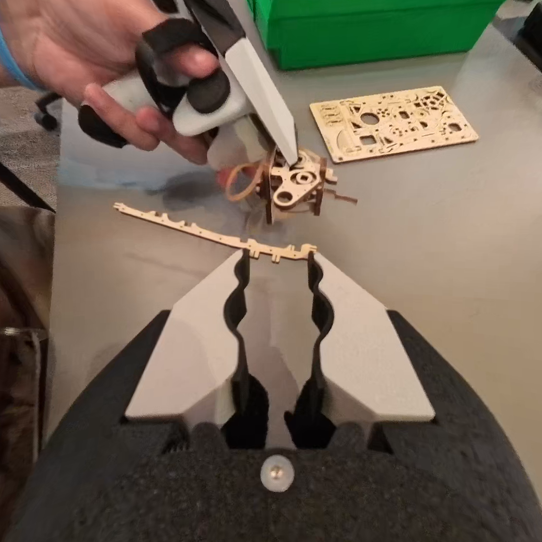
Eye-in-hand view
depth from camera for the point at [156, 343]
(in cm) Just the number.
8.2
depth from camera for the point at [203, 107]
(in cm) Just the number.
15.9
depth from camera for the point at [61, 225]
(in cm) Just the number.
24.8
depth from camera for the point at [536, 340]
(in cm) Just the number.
20.2
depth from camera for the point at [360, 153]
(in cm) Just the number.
28.4
